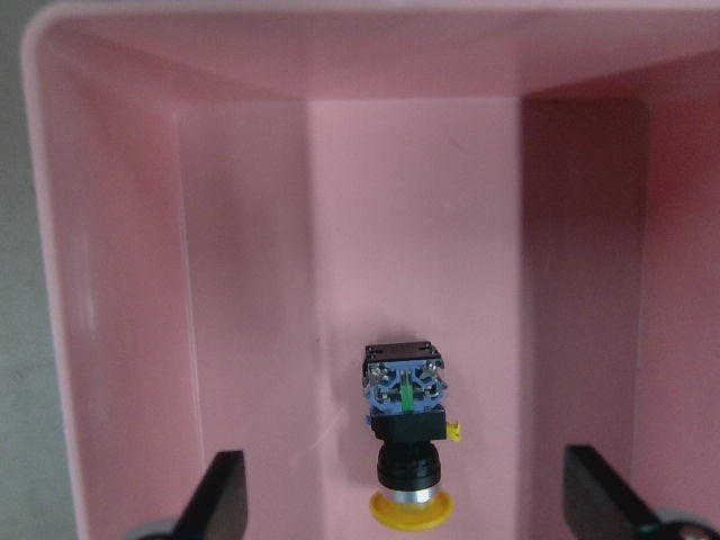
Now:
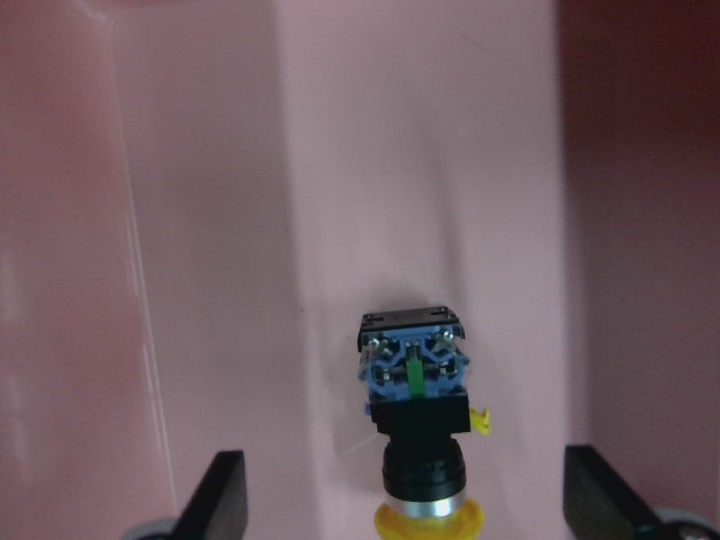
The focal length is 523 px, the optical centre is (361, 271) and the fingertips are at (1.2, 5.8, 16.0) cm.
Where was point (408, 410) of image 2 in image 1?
[400, 421]
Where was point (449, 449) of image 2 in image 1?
[429, 451]
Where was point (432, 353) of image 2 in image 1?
[420, 380]
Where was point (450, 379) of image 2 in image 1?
[432, 399]
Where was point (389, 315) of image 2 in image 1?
[387, 348]
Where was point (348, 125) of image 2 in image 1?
[359, 201]
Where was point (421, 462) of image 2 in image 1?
[408, 461]
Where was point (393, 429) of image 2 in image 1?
[387, 436]
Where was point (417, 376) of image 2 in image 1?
[408, 396]
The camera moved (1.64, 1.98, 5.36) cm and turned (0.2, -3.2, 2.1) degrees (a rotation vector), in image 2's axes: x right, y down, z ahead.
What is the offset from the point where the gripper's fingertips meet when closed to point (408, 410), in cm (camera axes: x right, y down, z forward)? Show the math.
Same point in image 1: (400, 421)
Lens distortion: small
With the camera's turn undone = (400, 421) rotated by (-0.2, 3.2, -2.1) degrees = (435, 422)
Shift in x = 435 − 408 = 27 px
Pixels from centre = 435 − 361 = 74 px
Depth = (focal length × move right − pixels from centre × move ahead) / shift = (523 × 1.64 − 74 × 5.36) / 27 = (857.72 − 396.64) / 27 = 461.08 / 27 = 17.1 cm
Right of the camera = (x − centre x) × depth / focal length = (408 − 361) × 17.1 / 523 = 1.5 cm
Down from the camera = (y − centre y) × depth / focal length = (410 − 271) × 17.1 / 523 = 4.5 cm
Offset = (right, down, depth) − fingertips = (1.5, 4.5, 17.1) − (1.2, 5.8, 16.0) = (0.3, -1.3, 1.1) cm
Between the fingers? maybe
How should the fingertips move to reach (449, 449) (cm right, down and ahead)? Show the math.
Same point in image 1: (429, 451)
Lens distortion: small
With the camera's turn undone = (429, 451) rotated by (-0.2, 3.2, -2.1) degrees = (466, 452)
Shift in x = 466 − 449 = 17 px
Pixels from centre = 466 − 361 = 105 px
Depth = (focal length × move right − pixels from centre × move ahead) / shift = (523 × 1.64 − 105 × 5.36) / 17 = (857.72 − 562.8) / 17 = 294.92 / 17 = 17.3 cm
Right of the camera = (x − centre x) × depth / focal length = (449 − 361) × 17.3 / 523 = 2.9 cm
Down from the camera = (y − centre y) × depth / focal length = (449 − 271) × 17.3 / 523 = 5.9 cm
Offset = (right, down, depth) − fingertips = (2.9, 5.9, 17.3) − (1.2, 5.8, 16.0) = (1.7, 0.1, 1.3) cm
Between the fingers? maybe
